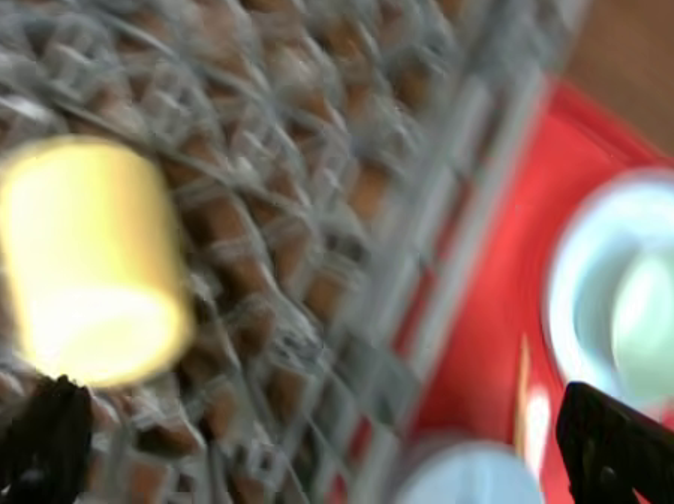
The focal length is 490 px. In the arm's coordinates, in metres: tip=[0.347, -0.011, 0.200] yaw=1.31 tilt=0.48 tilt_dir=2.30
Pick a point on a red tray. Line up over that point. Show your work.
Red tray: pixel (584, 147)
Going straight down, the gripper lands at: (229, 271)
Gap right in the image ≈ 0.264 m
Gap up in the image ≈ 0.087 m
Image right, in the arm's axes = (cos(yaw), sin(yaw)) = (cos(1.31), sin(1.31)) = (0.258, 0.966)
Image up, in the arm's axes = (-sin(yaw), cos(yaw)) = (-0.966, 0.258)
Move = gap right × image right + gap up × image up = 0.264 × (0.258, 0.966) + 0.087 × (-0.966, 0.258) = (-0.016, 0.277) m
Target = tip + move = (0.347, -0.011) + (-0.016, 0.277) = (0.331, 0.266) m
Length of the move = √((-0.016)² + 0.277²) = 0.277 m
Lined up already (within 0.02 m)? 0.277 ≥ 0.02, so no
